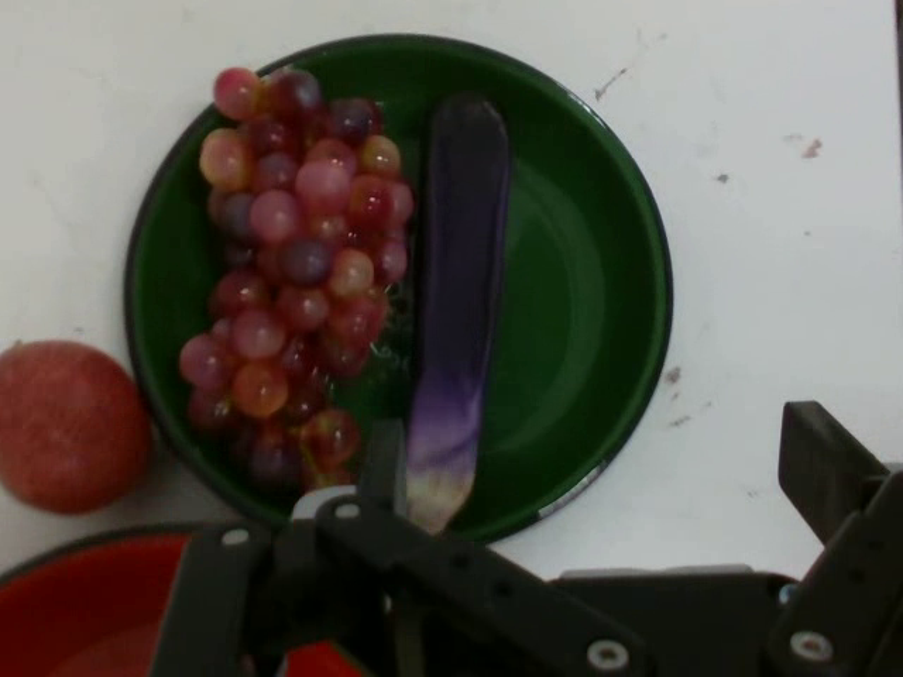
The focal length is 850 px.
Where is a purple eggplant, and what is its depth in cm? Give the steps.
Location: (457, 282)
Opposite edges: (416, 310), (496, 318)
Span in pixels = sqrt((496 - 416)^2 + (318 - 310)^2) = 80 px
True span: about 3.1 cm
Depth = focal length * true span / span in pixels = 850 * 3.1 / 80 = 32.9 cm
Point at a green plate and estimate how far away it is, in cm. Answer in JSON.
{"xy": [593, 282], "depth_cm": 37.4}
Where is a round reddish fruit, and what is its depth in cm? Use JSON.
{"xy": [62, 422], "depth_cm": 30.1}
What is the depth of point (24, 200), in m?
0.376
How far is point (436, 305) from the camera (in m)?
0.330
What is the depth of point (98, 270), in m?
0.370
